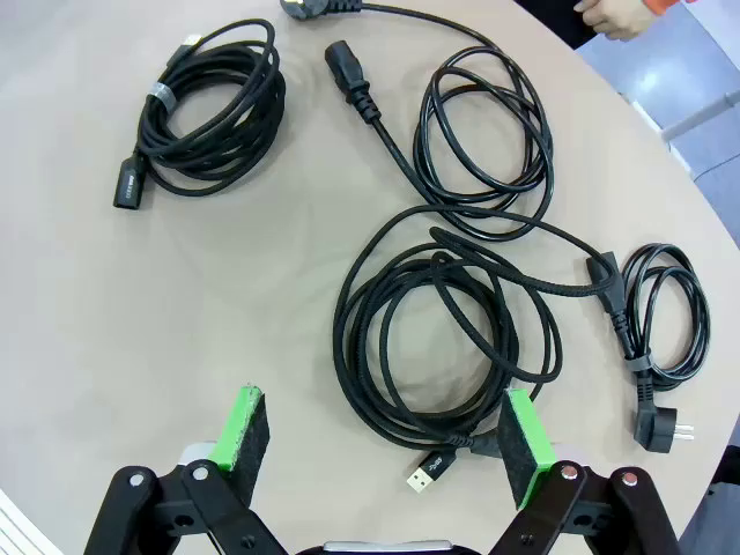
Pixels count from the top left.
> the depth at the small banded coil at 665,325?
Depth: 30.2cm.
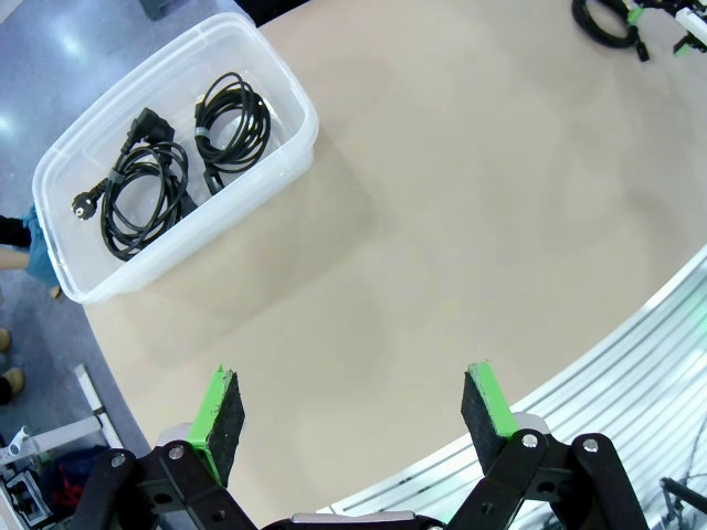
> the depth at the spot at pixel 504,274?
Depth: 43.6cm.
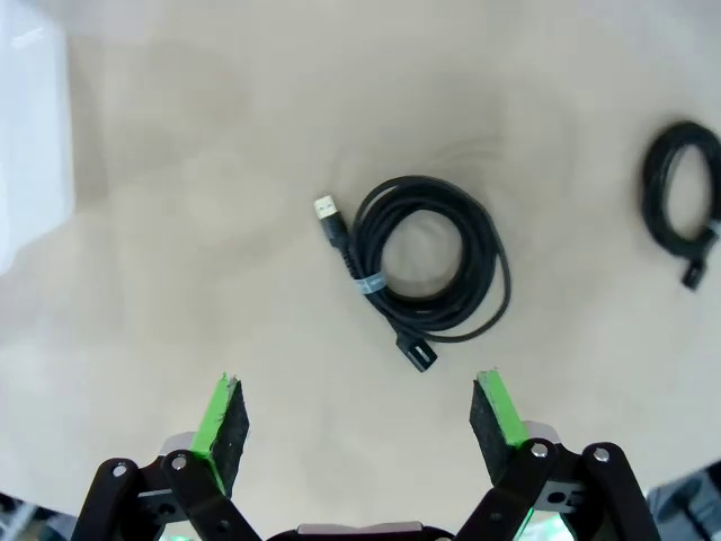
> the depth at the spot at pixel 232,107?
Depth: 25.4cm.
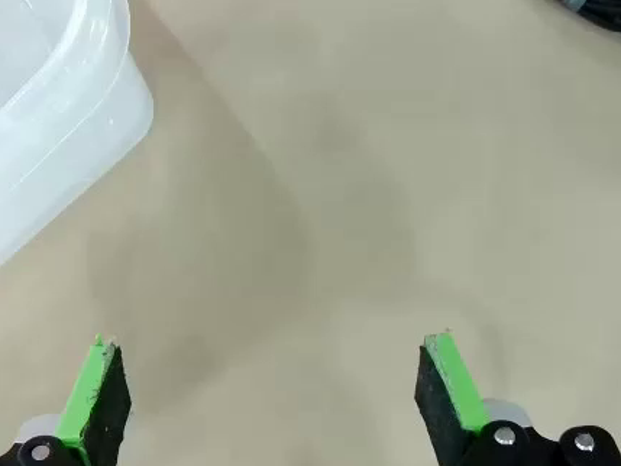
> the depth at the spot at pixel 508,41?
Depth: 24.8cm.
